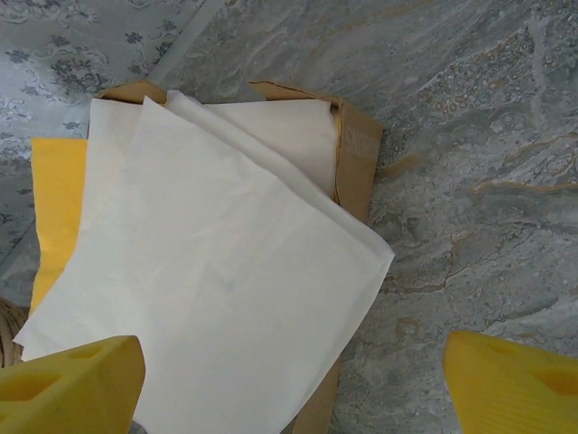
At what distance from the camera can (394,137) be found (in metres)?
0.203

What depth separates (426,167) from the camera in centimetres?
19.4

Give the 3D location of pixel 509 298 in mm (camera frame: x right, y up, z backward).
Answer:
(110, -41, -175)

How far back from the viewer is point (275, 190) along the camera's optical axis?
188 millimetres

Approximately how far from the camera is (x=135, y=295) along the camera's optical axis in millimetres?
245

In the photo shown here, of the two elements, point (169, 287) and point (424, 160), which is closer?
point (424, 160)

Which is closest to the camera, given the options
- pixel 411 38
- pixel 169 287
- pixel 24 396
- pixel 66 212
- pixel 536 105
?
pixel 24 396

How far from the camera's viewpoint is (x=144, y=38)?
1.007ft

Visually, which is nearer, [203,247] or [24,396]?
[24,396]

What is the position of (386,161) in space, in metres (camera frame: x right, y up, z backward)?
(0.056, 0.033, -0.205)

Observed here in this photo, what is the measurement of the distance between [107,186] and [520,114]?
0.267 metres

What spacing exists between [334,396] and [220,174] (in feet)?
0.509

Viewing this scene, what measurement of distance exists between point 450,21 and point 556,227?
119mm

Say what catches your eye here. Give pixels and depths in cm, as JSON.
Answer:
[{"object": "white napkins", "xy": [208, 271], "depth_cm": 21.7}]

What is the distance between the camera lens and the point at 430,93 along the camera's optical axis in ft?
0.634

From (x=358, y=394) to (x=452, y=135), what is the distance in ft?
0.529

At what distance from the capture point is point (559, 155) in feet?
0.539

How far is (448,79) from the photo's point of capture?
0.188 meters
